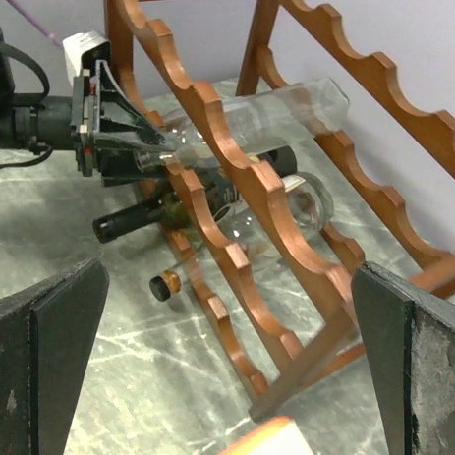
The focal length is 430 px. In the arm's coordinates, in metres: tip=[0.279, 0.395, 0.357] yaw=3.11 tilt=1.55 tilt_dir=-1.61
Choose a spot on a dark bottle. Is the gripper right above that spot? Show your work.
Dark bottle: pixel (160, 208)
Where the gripper would land: (166, 454)
Gap right in the image ≈ -0.040 m
Gap up in the image ≈ 0.244 m
Image right, in the arm's axes = (cos(yaw), sin(yaw)) = (cos(3.11), sin(3.11)) = (-1.000, 0.032)
Image up, in the arm's axes = (-sin(yaw), cos(yaw)) = (-0.032, -1.000)
Move = gap right * image right + gap up * image up = -0.040 * (-1.000, 0.032) + 0.244 * (-0.032, -1.000) = (0.032, -0.245) m
New position = tip + move = (0.279, 0.395) + (0.032, -0.245) = (0.311, 0.150) m
Distance to move = sqrt(0.032^2 + (-0.245)^2) = 0.247 m
Lined up (within 0.02 m)? 0.247 >= 0.02, so no
